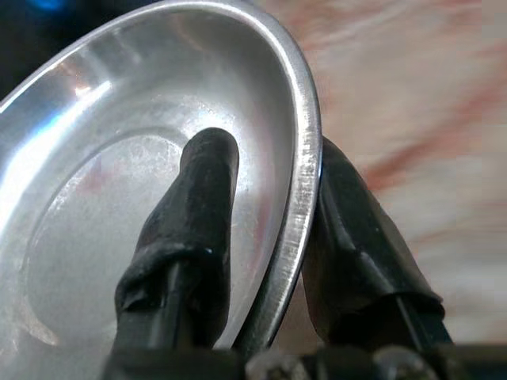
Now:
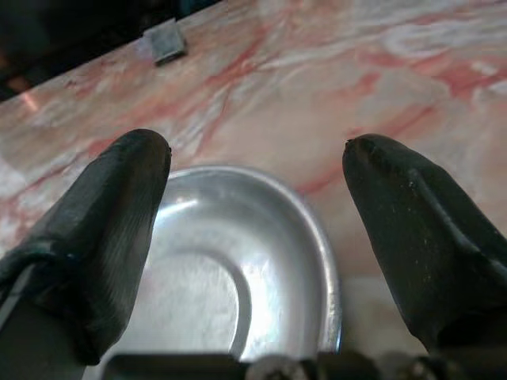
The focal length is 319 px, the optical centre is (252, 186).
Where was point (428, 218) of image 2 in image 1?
on the gripper
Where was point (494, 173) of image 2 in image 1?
out of view
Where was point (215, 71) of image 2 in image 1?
hidden
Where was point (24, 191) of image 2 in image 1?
hidden
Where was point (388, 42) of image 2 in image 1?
out of view
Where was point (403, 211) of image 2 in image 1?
on the gripper
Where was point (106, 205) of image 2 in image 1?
on the gripper
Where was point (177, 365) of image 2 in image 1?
on the gripper
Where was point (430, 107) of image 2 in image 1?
out of view
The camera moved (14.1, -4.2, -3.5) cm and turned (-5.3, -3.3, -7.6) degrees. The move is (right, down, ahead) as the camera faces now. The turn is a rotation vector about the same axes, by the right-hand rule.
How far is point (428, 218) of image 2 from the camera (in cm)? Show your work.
In image 1: it moves with the camera, so can't triangulate
Estimated depth ≈ 6.1 cm
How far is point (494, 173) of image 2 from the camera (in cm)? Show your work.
In image 1: out of view, so can't triangulate
Estimated depth ≈ 18.0 cm
